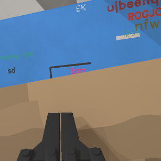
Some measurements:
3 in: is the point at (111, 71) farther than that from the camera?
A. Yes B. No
A.
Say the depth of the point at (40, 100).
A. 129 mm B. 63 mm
A.
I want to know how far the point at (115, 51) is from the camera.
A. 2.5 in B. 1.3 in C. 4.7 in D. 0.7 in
C.
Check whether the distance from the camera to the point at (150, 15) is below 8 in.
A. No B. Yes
B.
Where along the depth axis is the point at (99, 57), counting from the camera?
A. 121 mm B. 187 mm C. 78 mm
A.
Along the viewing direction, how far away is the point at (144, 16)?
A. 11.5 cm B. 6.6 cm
A.
